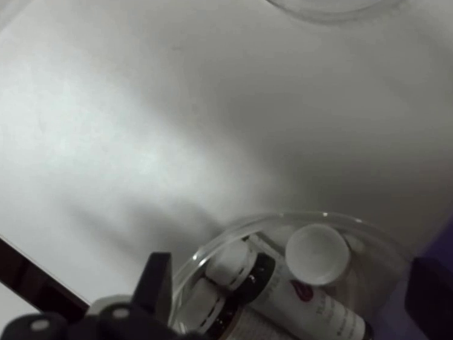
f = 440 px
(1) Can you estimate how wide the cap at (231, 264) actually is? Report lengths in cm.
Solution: The cap at (231, 264): about 1.6 cm.
